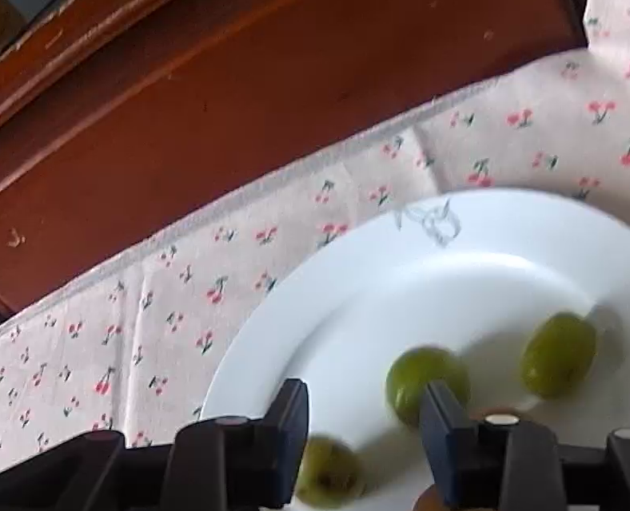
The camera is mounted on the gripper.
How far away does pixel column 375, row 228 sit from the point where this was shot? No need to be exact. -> 0.27 m.
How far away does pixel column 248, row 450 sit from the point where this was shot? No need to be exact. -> 0.10 m.
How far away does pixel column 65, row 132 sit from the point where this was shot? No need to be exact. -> 0.31 m.
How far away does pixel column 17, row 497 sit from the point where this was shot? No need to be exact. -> 0.07 m.
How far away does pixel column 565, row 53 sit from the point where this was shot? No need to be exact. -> 0.29 m.
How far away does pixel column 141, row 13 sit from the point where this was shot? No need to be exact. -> 0.26 m.
